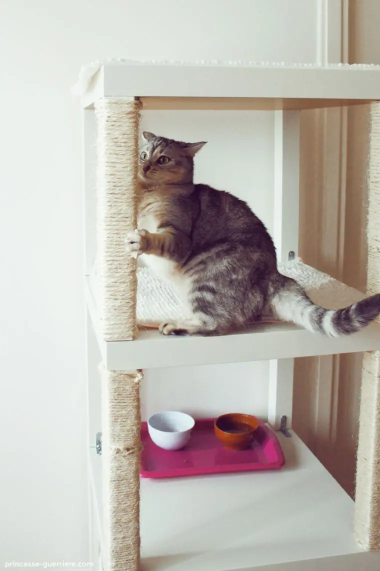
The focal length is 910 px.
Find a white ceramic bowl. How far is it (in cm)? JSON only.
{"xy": [171, 429], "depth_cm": 214.9}
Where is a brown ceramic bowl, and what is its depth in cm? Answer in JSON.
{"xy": [236, 430], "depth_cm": 217.2}
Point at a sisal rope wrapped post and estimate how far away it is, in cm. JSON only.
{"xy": [116, 215], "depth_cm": 154.5}
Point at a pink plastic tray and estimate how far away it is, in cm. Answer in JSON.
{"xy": [210, 454], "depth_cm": 208.4}
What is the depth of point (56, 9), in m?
1.979
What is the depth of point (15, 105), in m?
1.993
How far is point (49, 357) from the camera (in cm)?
211.7
